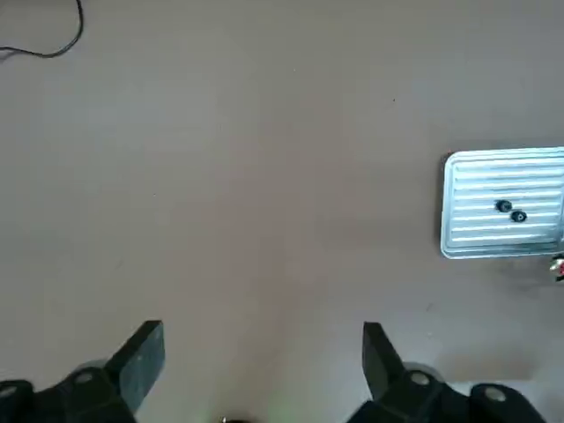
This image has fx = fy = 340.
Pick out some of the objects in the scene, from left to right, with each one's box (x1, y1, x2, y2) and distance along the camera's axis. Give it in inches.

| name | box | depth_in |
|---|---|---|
| silver metal tray | [441, 147, 564, 258] | 24.5 |
| small black nut | [496, 200, 513, 212] | 24.2 |
| small black nut | [510, 211, 527, 223] | 24.3 |

